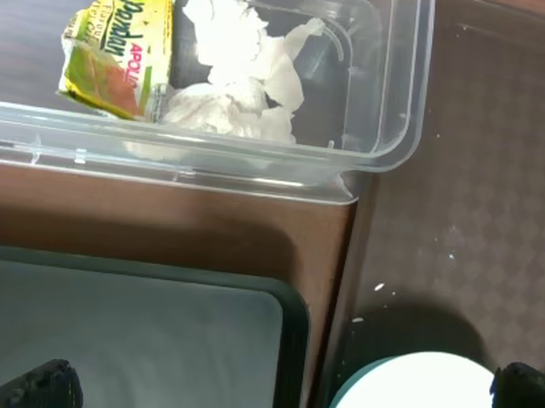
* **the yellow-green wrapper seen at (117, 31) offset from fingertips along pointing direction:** 21 cm.
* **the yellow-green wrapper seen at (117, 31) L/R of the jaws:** Left.
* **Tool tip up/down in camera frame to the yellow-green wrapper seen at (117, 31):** Up.
